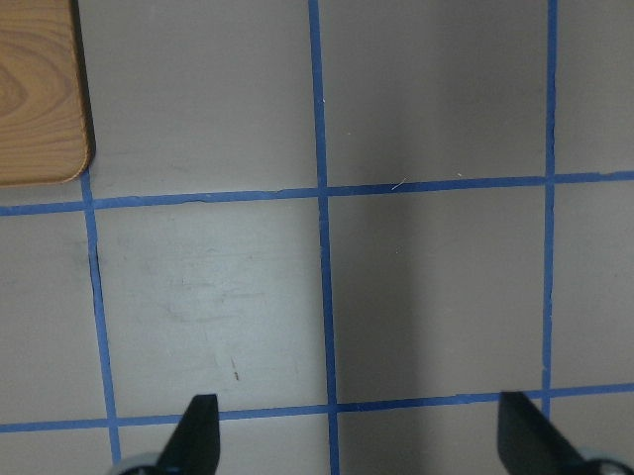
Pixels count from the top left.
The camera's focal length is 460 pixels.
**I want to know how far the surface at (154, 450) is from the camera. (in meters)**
about 0.510 m

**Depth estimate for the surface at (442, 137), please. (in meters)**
about 0.480 m

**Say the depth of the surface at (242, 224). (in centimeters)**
about 48.3 cm

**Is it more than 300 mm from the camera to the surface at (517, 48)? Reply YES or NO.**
YES

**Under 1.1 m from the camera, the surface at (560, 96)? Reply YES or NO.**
YES

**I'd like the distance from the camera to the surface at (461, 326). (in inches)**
about 19.9 in

